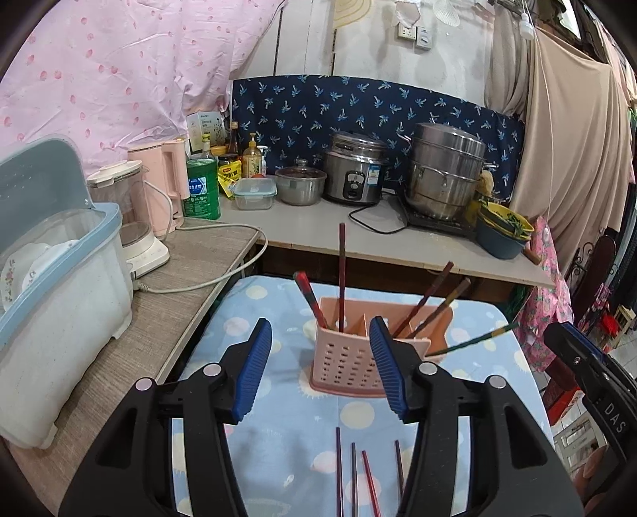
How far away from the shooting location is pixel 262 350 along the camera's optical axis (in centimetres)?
10.1

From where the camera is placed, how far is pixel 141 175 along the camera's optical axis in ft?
1.297

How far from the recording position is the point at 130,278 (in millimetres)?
297

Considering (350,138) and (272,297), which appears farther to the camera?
(350,138)

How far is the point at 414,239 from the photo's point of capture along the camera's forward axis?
0.734 m

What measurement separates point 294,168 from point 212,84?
0.544 metres

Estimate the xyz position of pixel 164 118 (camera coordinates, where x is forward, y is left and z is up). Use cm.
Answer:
(58.0, 50.3, 45.4)

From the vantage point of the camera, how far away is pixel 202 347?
14.74 inches

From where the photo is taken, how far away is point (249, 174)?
943 mm

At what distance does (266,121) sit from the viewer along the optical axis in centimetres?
101.7

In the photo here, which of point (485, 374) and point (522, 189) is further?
point (522, 189)

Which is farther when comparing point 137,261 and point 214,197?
point 214,197

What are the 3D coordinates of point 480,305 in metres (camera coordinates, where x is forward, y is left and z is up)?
(0.526, -0.417, -0.122)

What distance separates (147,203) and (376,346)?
0.559 metres

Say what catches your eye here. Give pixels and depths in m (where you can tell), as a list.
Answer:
- bench [286,437]: 0.265 m
- pink holder [350,357]: 0.281 m
- rice cooker [354,170]: 0.812 m
- steel steamer [446,170]: 0.678 m
- pink kettle [163,183]

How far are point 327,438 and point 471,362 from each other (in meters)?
0.307

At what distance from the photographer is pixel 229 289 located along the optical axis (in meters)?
0.529

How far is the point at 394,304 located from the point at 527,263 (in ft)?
2.676
